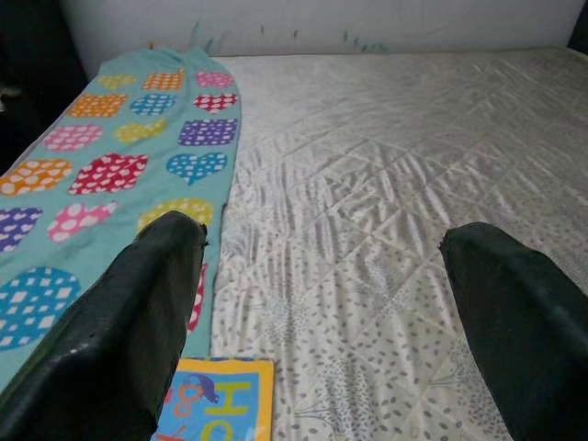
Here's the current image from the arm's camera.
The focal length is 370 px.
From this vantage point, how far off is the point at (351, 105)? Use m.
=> 0.958 m.
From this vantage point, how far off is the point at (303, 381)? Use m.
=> 0.400 m.
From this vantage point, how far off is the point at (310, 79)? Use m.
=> 1.107 m.
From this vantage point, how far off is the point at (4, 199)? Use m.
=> 0.653 m.
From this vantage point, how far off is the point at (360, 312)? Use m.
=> 0.467 m.
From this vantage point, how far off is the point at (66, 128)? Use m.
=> 0.847 m.
